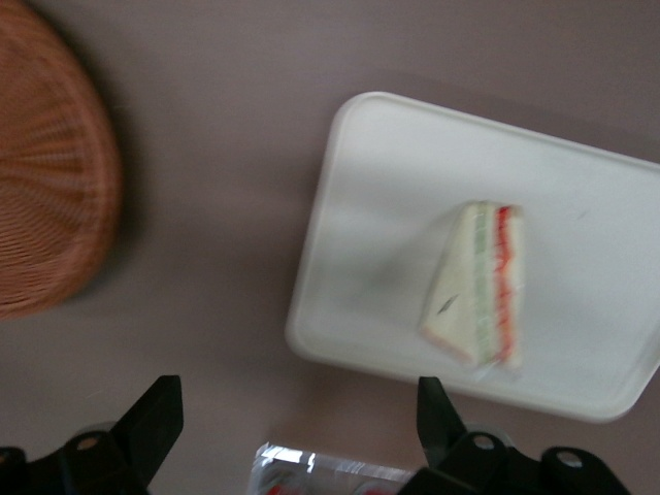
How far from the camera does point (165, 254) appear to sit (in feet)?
1.296

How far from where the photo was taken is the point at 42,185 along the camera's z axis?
1.191 ft

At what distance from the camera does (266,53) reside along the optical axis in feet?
1.088

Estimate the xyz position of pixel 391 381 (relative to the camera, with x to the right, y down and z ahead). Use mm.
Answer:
(64, 140, 438)

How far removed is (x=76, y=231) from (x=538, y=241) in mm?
432

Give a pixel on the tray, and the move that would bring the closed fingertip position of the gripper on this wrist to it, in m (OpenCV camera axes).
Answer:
[382, 206], offset (0.058, -0.095, 0.207)

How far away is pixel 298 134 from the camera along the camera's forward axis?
35.3 centimetres

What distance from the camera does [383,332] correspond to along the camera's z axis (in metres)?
0.414

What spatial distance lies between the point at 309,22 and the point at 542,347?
0.381 meters

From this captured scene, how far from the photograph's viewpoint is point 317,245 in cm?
38.4

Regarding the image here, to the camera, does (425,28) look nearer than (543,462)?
No

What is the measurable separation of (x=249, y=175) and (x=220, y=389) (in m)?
0.245

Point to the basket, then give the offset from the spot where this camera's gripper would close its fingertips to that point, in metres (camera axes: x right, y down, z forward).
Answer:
(41, 174), offset (-0.252, -0.123, 0.197)

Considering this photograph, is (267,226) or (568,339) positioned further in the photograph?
(568,339)

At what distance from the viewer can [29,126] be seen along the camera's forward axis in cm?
34.6

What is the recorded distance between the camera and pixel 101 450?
0.101 meters

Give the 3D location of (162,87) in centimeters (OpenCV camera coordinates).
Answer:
(-14.7, -14.3, 34.3)

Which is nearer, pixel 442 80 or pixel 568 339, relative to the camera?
pixel 442 80

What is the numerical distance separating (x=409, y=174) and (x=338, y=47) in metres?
0.122
